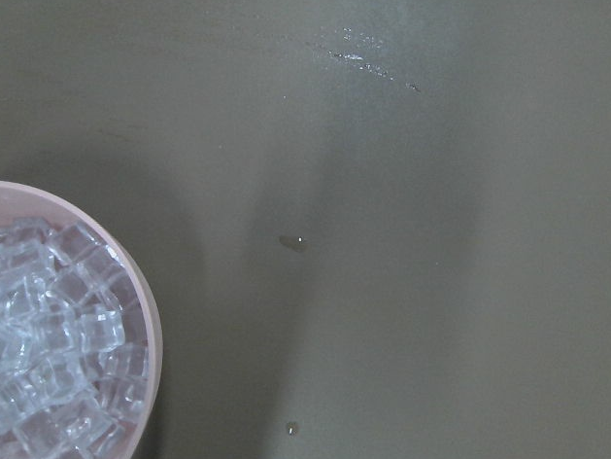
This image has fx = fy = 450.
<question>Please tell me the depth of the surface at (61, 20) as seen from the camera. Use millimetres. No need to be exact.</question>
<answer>365 mm</answer>
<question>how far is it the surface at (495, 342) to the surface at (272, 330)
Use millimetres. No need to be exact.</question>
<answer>166 mm</answer>
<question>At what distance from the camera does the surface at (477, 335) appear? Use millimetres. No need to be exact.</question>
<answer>334 mm</answer>
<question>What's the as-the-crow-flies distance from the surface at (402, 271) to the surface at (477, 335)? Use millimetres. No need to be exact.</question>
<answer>72 mm</answer>
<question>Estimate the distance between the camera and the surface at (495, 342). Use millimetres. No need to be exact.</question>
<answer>333 mm</answer>
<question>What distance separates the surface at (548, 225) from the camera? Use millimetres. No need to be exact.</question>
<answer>344 mm</answer>
